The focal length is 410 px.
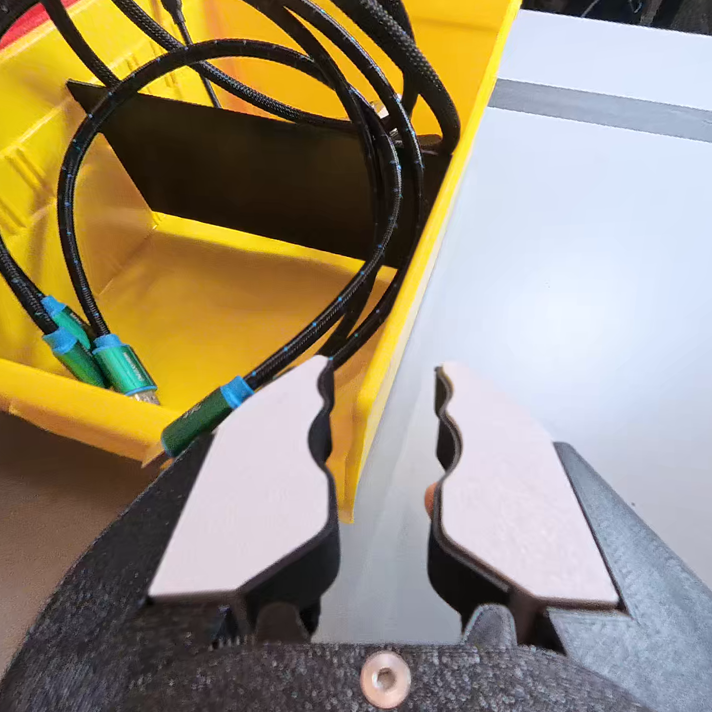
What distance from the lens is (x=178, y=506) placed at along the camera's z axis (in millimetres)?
76

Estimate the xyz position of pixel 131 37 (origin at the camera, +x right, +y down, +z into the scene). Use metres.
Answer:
(-0.117, -0.167, 0.246)

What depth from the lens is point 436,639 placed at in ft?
0.509

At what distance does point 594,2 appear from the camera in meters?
1.588

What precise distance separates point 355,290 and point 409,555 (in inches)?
4.56

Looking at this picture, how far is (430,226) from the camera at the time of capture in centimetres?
13.9

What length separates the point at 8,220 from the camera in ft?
0.696

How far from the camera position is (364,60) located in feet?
0.561

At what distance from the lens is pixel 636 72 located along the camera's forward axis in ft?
1.236

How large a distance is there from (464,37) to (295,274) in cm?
16.7

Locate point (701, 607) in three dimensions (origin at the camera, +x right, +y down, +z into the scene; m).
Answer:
(0.052, 0.038, 0.055)

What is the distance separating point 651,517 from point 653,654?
0.160 meters

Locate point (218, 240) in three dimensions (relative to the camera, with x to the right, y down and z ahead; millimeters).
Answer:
(-88, -74, 286)

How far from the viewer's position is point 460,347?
0.231 m

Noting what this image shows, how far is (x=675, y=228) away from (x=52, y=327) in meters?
0.364

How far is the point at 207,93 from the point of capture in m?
0.281

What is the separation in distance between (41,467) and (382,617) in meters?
0.177

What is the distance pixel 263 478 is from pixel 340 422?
117 mm
